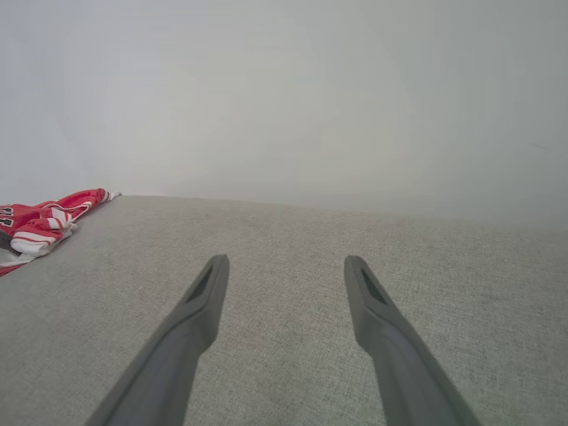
**Depth-wise, the point at (41, 246) or the point at (180, 164): which comes first? Answer in a sentence.**
Looking at the point at (41, 246) and the point at (180, 164), what sits nearer the lens is the point at (41, 246).

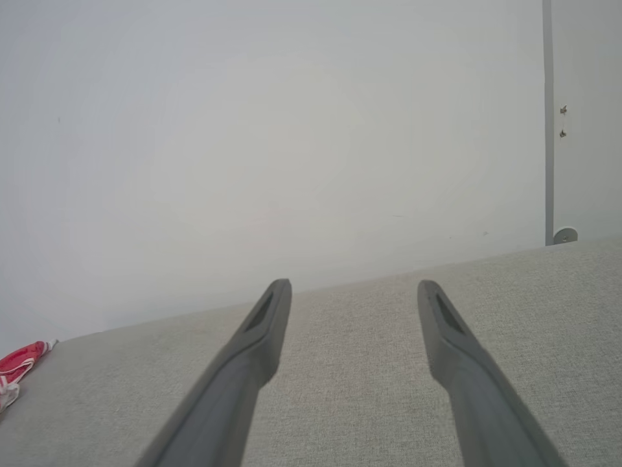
**Depth-wise, the point at (591, 275) or the point at (512, 194): which comes first? Answer in a sentence.**
Looking at the point at (591, 275) and the point at (512, 194), what sits nearer the lens is the point at (591, 275).

